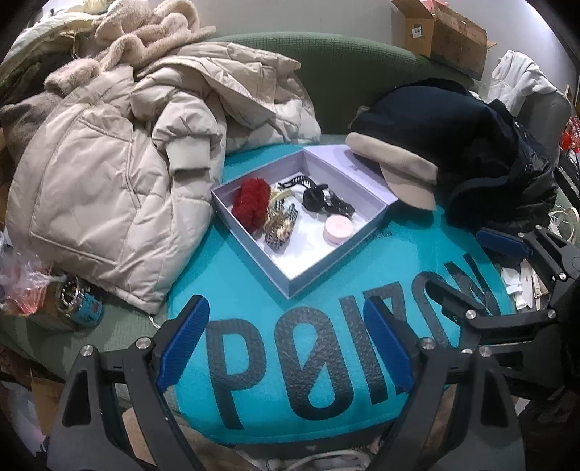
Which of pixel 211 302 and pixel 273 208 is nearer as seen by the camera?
pixel 211 302

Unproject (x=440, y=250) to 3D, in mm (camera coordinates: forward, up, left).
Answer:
(373, -33, -312)

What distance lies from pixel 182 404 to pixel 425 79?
36.18 inches

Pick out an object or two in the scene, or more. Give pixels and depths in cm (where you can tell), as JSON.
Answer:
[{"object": "heaped beige puffer jacket", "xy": [108, 174], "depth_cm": 27.5}, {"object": "teal mailer bag", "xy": [344, 279], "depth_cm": 34.2}, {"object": "open lavender box", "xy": [250, 250]}]

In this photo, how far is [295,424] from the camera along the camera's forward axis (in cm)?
20.8

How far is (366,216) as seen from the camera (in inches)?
16.42

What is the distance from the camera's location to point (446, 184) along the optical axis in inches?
17.33

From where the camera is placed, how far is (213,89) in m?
0.38

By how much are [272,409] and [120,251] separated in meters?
0.32

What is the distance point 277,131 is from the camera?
1.666ft

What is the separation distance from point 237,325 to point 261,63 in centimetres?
58.7

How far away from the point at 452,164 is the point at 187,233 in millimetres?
584

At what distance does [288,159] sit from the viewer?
1.517 feet

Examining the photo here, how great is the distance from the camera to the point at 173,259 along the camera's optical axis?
0.31 meters

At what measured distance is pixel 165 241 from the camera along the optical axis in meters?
0.31

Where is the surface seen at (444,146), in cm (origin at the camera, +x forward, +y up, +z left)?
(38.4, 19.8, -36.0)

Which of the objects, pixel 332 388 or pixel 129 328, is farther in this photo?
pixel 129 328

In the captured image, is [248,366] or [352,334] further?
[352,334]
